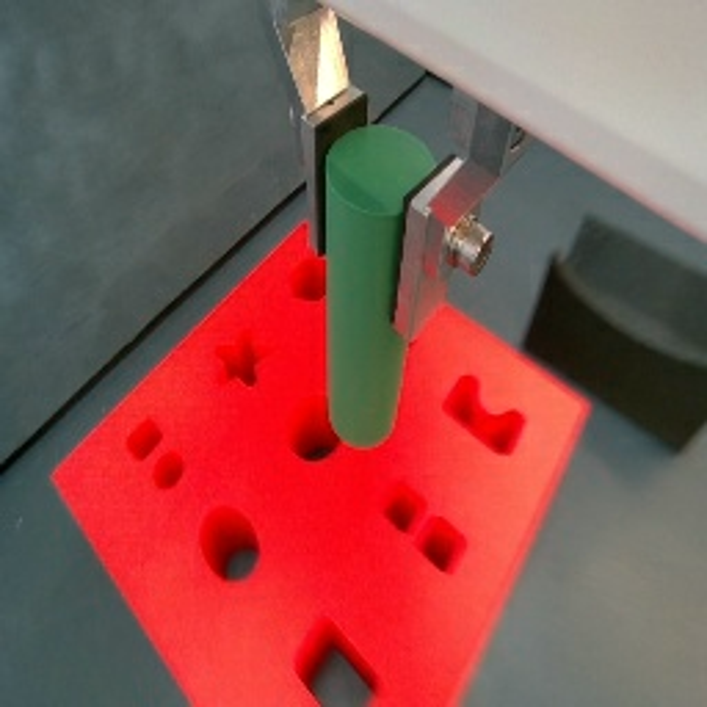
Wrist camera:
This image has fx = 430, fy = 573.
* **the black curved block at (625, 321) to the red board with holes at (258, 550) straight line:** 30.8 cm
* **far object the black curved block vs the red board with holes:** the black curved block
